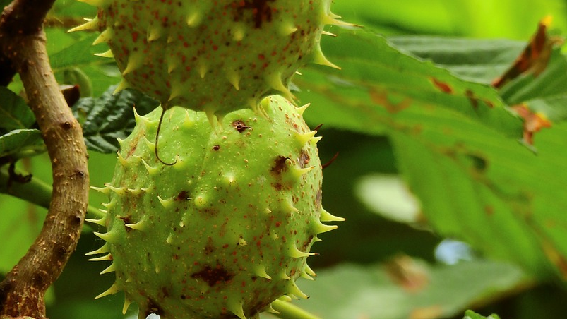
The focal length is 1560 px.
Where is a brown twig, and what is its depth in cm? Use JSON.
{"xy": [63, 188], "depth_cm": 29.9}
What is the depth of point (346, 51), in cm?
40.3
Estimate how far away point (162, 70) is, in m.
0.28
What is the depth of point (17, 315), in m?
0.29
